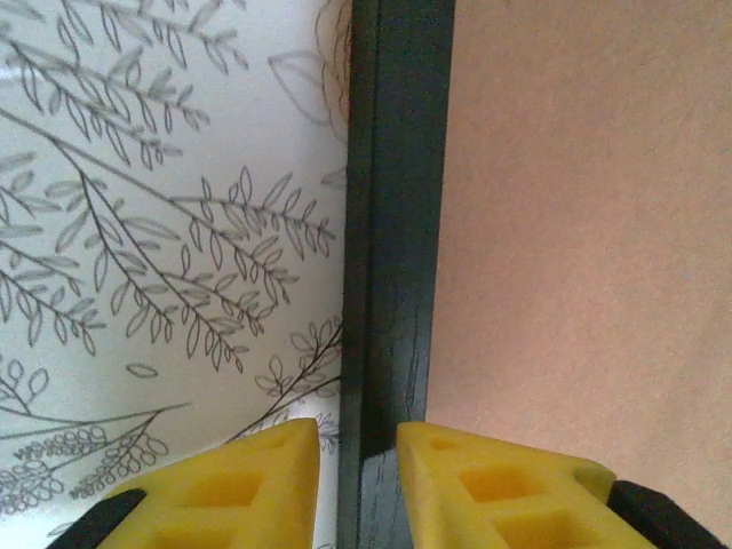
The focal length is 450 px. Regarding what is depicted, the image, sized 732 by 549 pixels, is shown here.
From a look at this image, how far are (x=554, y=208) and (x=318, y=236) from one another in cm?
6.0

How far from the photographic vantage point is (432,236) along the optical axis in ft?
0.30

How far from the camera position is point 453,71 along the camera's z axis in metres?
0.10

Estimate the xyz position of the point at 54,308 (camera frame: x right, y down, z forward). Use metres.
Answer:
(-0.058, 0.006, 0.080)

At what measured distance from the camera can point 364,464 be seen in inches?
3.87

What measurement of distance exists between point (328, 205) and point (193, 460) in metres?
0.06

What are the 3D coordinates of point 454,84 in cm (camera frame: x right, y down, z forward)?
(1.8, -4.1, 9.5)

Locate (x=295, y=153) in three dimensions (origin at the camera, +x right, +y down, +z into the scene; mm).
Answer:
(-15, -25, 90)

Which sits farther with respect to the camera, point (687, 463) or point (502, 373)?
point (687, 463)

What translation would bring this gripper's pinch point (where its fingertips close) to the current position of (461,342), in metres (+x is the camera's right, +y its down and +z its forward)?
(0.021, -0.018, 0.018)

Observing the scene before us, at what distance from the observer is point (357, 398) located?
0.315ft

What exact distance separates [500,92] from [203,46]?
0.206ft

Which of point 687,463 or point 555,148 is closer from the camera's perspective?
point 555,148

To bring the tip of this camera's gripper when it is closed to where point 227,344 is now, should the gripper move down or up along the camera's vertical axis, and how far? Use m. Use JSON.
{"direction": "up", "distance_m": 0.020}

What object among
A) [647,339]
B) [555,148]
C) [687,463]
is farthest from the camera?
[687,463]

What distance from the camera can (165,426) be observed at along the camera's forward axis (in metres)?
0.09

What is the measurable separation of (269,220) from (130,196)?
1.01 inches

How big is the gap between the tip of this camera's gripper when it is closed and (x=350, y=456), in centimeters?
1.2

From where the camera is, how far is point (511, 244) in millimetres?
109

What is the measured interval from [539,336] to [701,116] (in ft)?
0.26

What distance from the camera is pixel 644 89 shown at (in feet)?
0.38

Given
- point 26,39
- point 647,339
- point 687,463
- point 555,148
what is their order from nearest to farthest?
point 26,39, point 555,148, point 647,339, point 687,463

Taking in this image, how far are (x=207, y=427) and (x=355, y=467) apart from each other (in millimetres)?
34

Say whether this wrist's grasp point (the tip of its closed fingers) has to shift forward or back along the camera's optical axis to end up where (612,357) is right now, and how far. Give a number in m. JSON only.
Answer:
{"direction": "forward", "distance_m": 0.038}

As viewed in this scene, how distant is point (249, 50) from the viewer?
83 mm

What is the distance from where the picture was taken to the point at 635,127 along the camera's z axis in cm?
11.6

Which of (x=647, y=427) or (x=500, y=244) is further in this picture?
(x=647, y=427)
